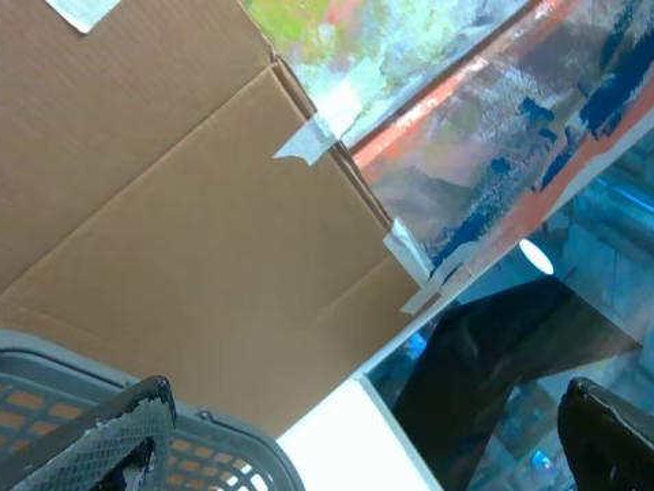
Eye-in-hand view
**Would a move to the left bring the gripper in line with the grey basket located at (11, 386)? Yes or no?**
Yes

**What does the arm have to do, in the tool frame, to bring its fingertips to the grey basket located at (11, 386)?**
Left: 11.4 inches, then down: 7.5 inches, then forward: 7.9 inches

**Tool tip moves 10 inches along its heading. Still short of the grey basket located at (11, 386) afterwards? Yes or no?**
No

